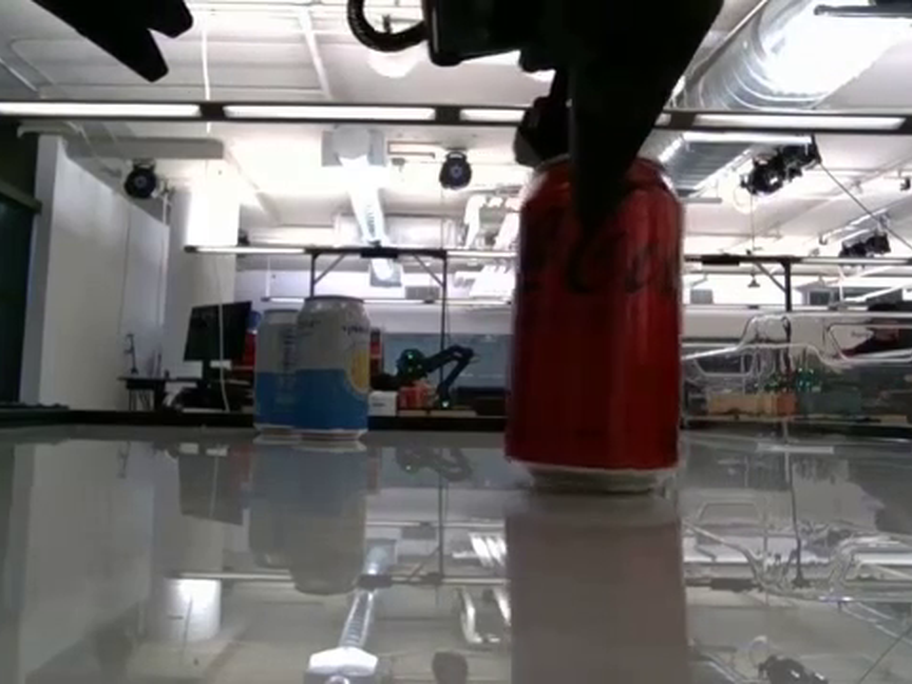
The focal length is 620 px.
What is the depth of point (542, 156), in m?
0.304
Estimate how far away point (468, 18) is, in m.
0.271
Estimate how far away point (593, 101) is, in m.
0.222
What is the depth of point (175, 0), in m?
0.236
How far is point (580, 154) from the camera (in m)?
0.224
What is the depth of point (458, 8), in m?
0.264
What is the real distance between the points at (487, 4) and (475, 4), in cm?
0.5
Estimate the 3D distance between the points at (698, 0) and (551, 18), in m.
0.048
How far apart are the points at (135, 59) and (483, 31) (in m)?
0.167
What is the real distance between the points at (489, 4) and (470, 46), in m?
0.027
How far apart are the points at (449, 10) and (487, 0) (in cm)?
1.6
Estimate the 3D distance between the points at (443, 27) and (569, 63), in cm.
7.3
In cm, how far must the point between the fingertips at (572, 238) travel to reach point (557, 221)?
3.4
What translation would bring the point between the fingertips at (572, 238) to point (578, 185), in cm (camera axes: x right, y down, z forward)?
-0.6, -1.4, -3.1
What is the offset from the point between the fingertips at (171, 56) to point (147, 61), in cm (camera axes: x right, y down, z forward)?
-2.3, -0.9, 2.6
